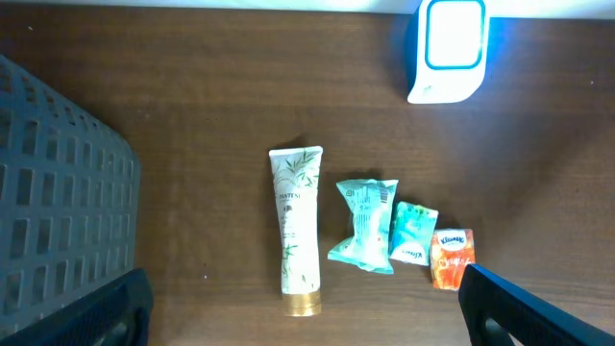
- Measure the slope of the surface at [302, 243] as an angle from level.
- Around 20 degrees
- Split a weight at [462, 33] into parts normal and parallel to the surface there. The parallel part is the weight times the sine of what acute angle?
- Around 18 degrees
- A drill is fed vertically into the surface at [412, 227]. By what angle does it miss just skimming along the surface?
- Around 86 degrees
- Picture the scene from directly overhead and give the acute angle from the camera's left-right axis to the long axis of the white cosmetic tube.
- Around 90 degrees
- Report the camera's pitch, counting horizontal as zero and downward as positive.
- Around 83 degrees
